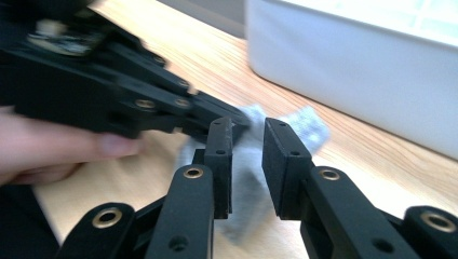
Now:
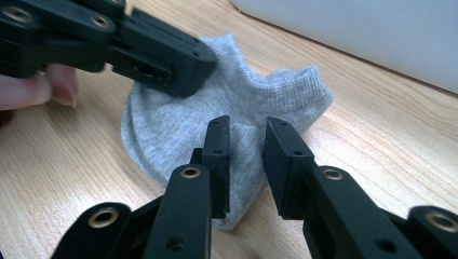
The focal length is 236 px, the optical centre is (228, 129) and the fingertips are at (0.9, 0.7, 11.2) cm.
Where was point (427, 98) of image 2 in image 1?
[412, 153]
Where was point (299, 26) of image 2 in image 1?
[305, 87]
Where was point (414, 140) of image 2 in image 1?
[402, 188]
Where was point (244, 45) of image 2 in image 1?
[267, 107]
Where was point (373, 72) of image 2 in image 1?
[367, 130]
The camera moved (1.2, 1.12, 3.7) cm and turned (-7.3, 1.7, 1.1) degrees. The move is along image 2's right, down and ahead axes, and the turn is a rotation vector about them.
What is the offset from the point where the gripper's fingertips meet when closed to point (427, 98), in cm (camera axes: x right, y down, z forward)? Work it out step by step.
Match in image 1: (412, 153)
Lens distortion: small
With the camera's turn undone = (412, 153) rotated by (7.3, -1.7, -1.1) degrees = (400, 119)
Disparity in x = 400 - 427 = -27 px
Pixels from centre = 400 - 228 = 172 px
Depth = (focal length · move right - pixels from centre · move ahead) / disparity = (236 · 1.2 - 172 · 3.7) / (-27) = (283.2 - 636.4) / (-27) = -353.2 / (-27) = 13.1 cm
Right of the camera ≈ 11.2 cm
Down from the camera ≈ -1.7 cm
From the fingertips = (right, down, depth) - fingertips = (11.2, -1.7, 13.1) - (0.9, 0.7, 11.2) = (10.3, -2.4, 1.9) cm
Would the fingertips close on that exact spot? no
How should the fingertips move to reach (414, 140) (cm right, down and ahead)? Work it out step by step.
Match in image 1: (402, 188)
Lens distortion: small
With the camera's turn undone = (402, 188) rotated by (7.3, -1.7, -1.1) degrees = (389, 153)
Disparity in x = 389 - 414 = -25 px
Pixels from centre = 389 - 228 = 161 px
Depth = (focal length · move right - pixels from centre · move ahead) / disparity = (236 · 1.2 - 161 · 3.7) / (-25) = (283.2 - 595.7) / (-25) = -312.5 / (-25) = 12.5 cm
Right of the camera = (x - centre x) · depth / focal length = (414 - 228) · 12.5 / 236 = 9.9 cm
Down from the camera = (y - centre y) · depth / focal length = (140 - 129) · 12.5 / 236 = 0.6 cm
From the fingertips = (right, down, depth) - fingertips = (9.9, 0.6, 12.5) - (0.9, 0.7, 11.2) = (9.0, -0.1, 1.3) cm
Would the fingertips close on that exact spot? no
